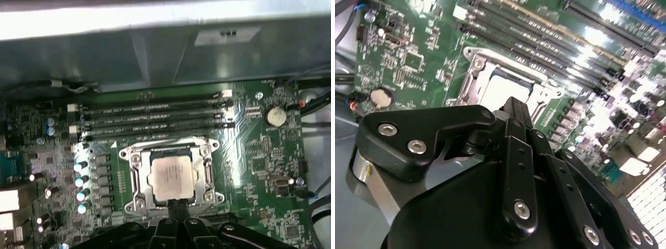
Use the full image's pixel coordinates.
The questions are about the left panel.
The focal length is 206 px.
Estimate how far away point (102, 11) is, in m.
0.061
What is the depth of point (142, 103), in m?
0.211
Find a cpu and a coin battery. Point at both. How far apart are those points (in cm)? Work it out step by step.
Cpu: pixel (172, 177), depth ≈ 20.5 cm
Coin battery: pixel (274, 116), depth ≈ 21.1 cm
Difference in the image plane ≈ 12.3 cm
Depth difference = 21.1 - 20.5 = 0.6 cm
Distance = √(difference in the image plane² + depth difference²) = √(12.3² + 0.6²) = 12.3 cm
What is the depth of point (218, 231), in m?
0.104
